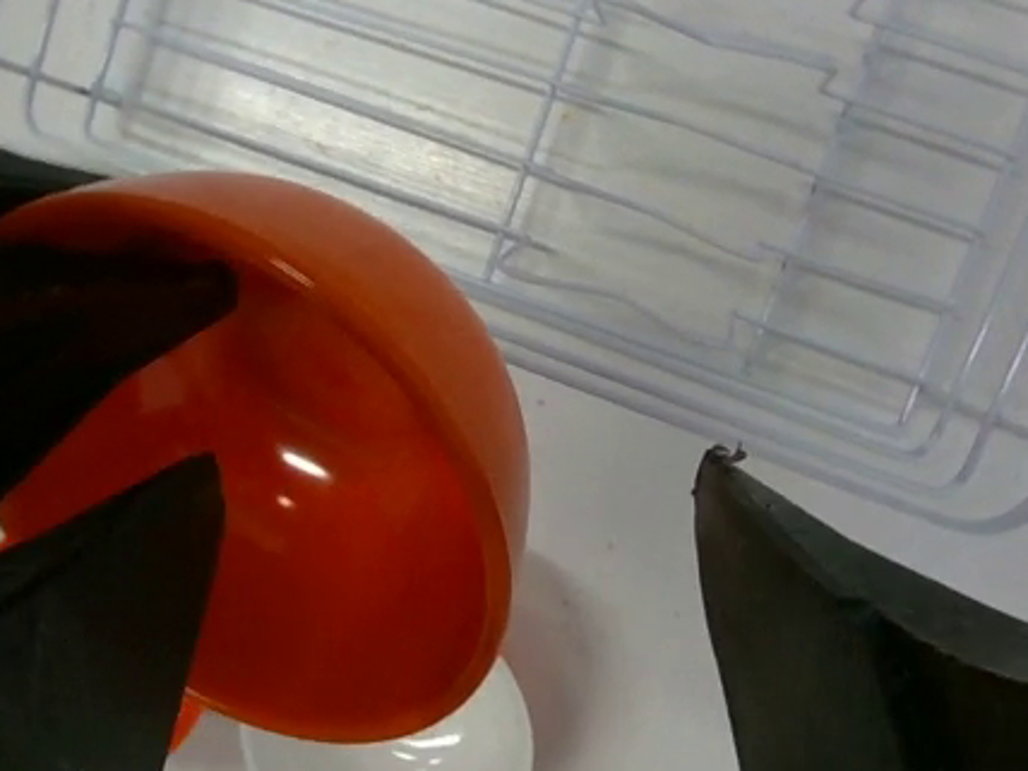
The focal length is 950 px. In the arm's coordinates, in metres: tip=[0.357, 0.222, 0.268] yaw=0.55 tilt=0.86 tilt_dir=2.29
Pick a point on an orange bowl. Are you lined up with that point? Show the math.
Orange bowl: at (349, 395)
Where the gripper would land if lowered vertically: (599, 389)
Gap right in the picture ≈ -0.035 m
Gap up in the picture ≈ 0.011 m
Picture right, in the arm's axes = (cos(yaw), sin(yaw)) = (cos(0.55), sin(0.55)) = (0.853, 0.523)
Picture up, in the arm's axes = (-sin(yaw), cos(yaw)) = (-0.523, 0.853)
Move = gap right × picture right + gap up × picture up = -0.035 × (0.853, 0.523) + 0.011 × (-0.523, 0.853) = (-0.036, -0.009) m
Goal = tip + move = (0.357, 0.222) + (-0.036, -0.009) = (0.321, 0.213) m
Distance to move = √((-0.036)² + (-0.009)²) = 0.037 m
Lined up (within 0.02 m)? 0.037 ≥ 0.02, so no
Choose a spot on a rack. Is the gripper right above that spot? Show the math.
Rack: at (748, 92)
Where the gripper would land if lowered vertically: (599, 389)
Gap right in the picture ≈ 0.060 m
Gap up in the picture ≈ 0.121 m
Picture right, in the arm's axes = (cos(yaw), sin(yaw)) = (cos(0.55), sin(0.55)) = (0.853, 0.523)
Picture up, in the arm's axes = (-sin(yaw), cos(yaw)) = (-0.523, 0.853)
Move = gap right × picture right + gap up × picture up = 0.060 × (0.853, 0.523) + 0.121 × (-0.523, 0.853) = (-0.012, 0.135) m
Goal = tip + move = (0.357, 0.222) + (-0.012, 0.135) = (0.345, 0.357) m
Distance to move = √((-0.012)² + 0.135²) = 0.136 m
Lined up (within 0.02 m)? 0.136 ≥ 0.02, so no
